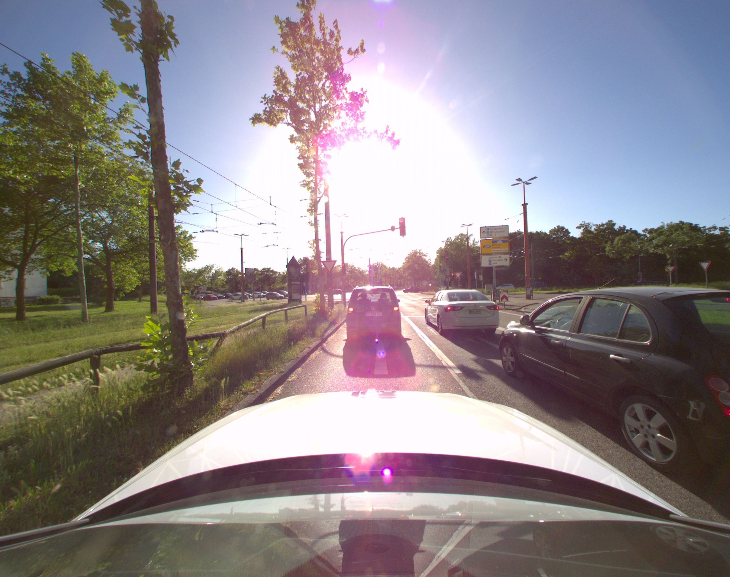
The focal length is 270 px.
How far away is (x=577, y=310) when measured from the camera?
330 cm

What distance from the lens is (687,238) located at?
3011 cm

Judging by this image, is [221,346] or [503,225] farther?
[503,225]

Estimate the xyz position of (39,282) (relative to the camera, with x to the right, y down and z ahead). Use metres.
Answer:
(-47.73, -0.59, 39.40)

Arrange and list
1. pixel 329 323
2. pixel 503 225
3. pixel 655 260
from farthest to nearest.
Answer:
pixel 655 260 > pixel 503 225 > pixel 329 323

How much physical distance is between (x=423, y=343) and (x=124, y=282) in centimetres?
3994

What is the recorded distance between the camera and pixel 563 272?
64132mm

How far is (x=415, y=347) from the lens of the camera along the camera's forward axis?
712 cm

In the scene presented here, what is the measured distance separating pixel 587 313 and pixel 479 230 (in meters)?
20.5

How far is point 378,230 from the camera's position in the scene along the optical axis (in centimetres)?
1762

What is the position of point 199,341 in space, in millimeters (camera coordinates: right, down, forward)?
(-2442, 776, 3910)

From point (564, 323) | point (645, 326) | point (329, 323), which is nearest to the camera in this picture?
point (645, 326)

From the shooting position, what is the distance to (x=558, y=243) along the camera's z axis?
198 ft

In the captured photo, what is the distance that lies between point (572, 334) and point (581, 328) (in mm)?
186

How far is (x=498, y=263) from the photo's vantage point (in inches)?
868

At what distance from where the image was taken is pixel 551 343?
3.61m

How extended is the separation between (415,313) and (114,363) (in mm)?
13763

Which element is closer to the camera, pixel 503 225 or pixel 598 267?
pixel 503 225

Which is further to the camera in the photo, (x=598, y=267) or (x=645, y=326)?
(x=598, y=267)

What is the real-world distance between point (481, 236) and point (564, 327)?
20351 mm

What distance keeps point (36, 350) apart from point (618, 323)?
12.0 meters

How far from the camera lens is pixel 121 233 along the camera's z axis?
23.9 metres

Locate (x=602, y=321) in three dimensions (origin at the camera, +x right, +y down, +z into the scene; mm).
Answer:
(2791, 405, 3275)
